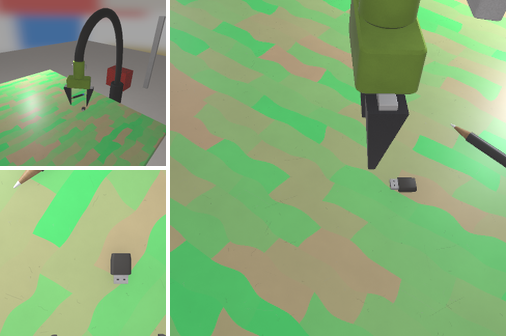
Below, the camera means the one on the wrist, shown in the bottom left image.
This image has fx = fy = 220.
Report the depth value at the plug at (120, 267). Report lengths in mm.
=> About 208 millimetres from the camera.
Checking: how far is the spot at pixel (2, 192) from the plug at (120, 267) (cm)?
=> The distance is about 13.5 centimetres.
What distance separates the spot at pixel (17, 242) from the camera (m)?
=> It's about 0.218 metres away.
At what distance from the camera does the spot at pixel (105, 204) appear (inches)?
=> I'd estimate 8.3 inches.
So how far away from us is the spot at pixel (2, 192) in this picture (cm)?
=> Its depth is about 21.5 centimetres.
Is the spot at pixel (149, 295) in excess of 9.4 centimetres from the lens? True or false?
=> true
